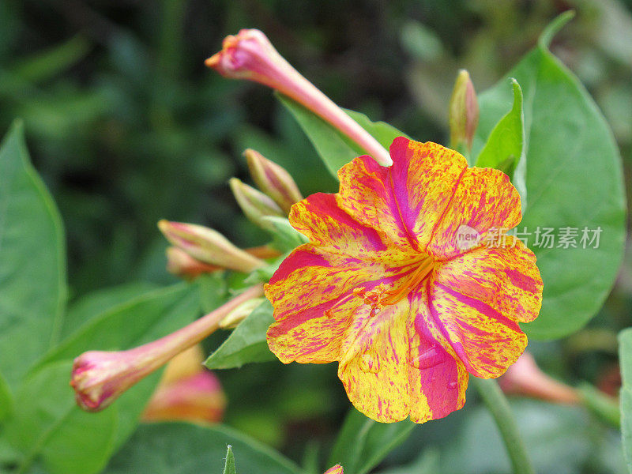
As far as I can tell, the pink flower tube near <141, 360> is 0.107 m from the camera.
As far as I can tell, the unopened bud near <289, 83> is 0.114 m from the camera.
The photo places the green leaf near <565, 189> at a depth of 0.117 m.
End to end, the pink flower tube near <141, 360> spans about 0.023 m.
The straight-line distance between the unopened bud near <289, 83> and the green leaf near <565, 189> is 0.035 m.
